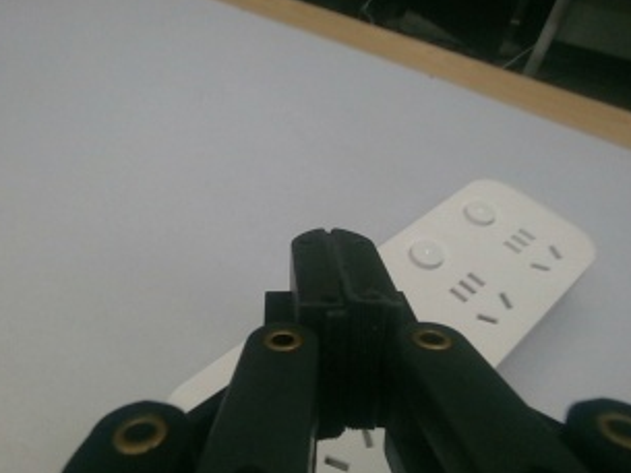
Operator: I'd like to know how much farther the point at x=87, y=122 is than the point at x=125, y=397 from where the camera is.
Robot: 12.2 centimetres
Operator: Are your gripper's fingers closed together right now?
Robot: Yes, they are.
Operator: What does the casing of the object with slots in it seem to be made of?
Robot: White plastic
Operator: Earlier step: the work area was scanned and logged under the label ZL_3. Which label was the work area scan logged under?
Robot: ZL_3
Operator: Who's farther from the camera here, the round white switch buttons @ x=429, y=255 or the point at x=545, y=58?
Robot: the point at x=545, y=58
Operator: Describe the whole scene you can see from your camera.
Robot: A white power strip with slotted sockets and round buttons lies diagonally on a pale bluish-grey surface. My black gripper is in front of it and hides part of the strip. A light brown edge runs along the top right, with a dark area beyond it.
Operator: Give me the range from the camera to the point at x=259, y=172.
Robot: 28.2 centimetres
